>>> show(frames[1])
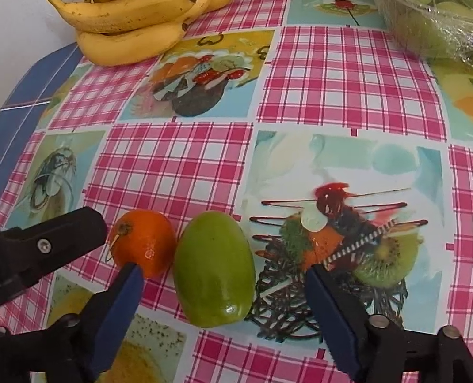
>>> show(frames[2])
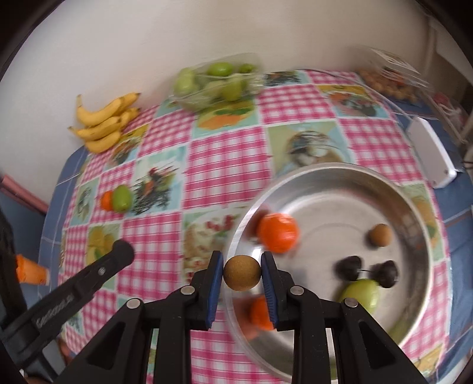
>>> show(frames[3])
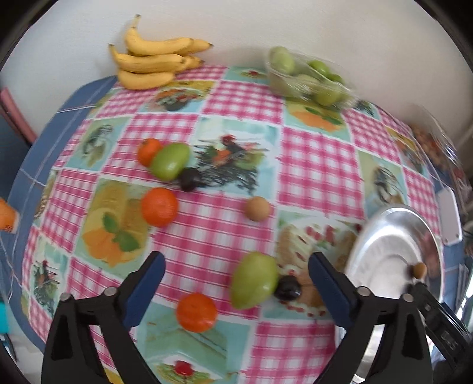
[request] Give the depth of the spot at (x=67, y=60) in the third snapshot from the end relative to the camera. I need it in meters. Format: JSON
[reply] {"value_m": 0.352}
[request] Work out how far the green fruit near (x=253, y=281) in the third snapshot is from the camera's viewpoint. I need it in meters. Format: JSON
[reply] {"value_m": 0.135}
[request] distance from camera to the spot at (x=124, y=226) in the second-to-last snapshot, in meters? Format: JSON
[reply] {"value_m": 0.259}
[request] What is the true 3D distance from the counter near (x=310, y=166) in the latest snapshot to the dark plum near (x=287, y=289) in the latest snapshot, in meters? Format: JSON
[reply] {"value_m": 0.156}
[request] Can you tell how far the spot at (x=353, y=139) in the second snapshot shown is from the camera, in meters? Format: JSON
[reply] {"value_m": 0.219}
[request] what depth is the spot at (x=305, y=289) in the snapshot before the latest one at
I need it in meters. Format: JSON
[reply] {"value_m": 0.079}
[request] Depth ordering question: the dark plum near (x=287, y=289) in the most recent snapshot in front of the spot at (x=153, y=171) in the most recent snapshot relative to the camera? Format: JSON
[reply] {"value": true}
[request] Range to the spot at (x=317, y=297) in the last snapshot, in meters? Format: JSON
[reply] {"value_m": 0.158}
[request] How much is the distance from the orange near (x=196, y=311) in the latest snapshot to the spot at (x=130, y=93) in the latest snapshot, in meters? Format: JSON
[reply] {"value_m": 0.428}
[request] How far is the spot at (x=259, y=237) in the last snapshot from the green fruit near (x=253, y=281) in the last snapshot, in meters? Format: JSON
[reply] {"value_m": 0.056}
